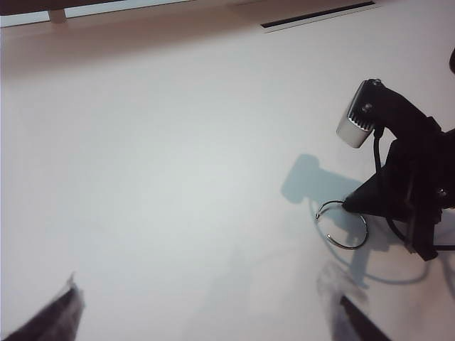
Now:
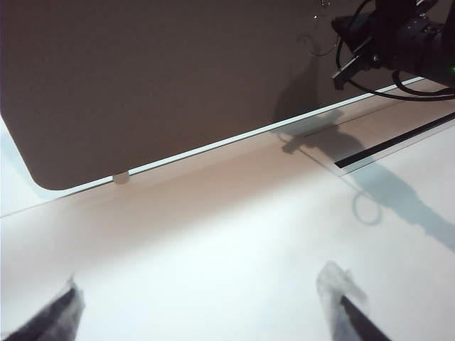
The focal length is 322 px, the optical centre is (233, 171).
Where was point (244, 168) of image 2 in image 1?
[178, 22]
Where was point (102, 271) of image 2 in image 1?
[44, 77]
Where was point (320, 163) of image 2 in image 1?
[246, 22]
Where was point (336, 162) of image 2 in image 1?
[262, 24]
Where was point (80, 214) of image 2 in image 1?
[19, 41]
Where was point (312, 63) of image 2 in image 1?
out of view
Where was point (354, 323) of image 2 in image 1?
on the gripper
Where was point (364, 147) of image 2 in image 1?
[287, 16]
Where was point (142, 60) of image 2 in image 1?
out of view
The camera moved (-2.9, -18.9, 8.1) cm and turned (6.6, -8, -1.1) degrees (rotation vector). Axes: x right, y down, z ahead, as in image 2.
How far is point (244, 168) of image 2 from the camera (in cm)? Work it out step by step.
Match in image 1: (178, 22)
Lens distortion: small
Corrected for the turn = (178, 22) rotated by (-6.6, 8, 1.1) degrees = (227, 66)
Parallax in y = 66 − 168 = -102 px
Pixels from centre = 66 − 171 = -105 px
Depth = (focal length × move down − pixels from centre × move ahead) ÷ parallax = (322 × (-18.9) − (-105) × 8.1) ÷ (-102) = (-6085.8 − (-850.5)) ÷ (-102) = -5235.3 ÷ (-102) = 51.3 cm
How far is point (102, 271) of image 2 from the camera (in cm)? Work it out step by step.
Match in image 1: (44, 77)
Lens distortion: small
Corrected for the turn = (44, 77) rotated by (-6.6, 8, 1.1) degrees = (105, 118)
Parallax in y = 118 − 271 = -153 px
Pixels from centre = 118 − 171 = -53 px
Depth = (focal length × move down − pixels from centre × move ahead) ÷ parallax = (322 × (-18.9) − (-53) × 8.1) ÷ (-153) = (-6085.8 − (-429.3)) ÷ (-153) = -5656.5 ÷ (-153) = 37.0 cm
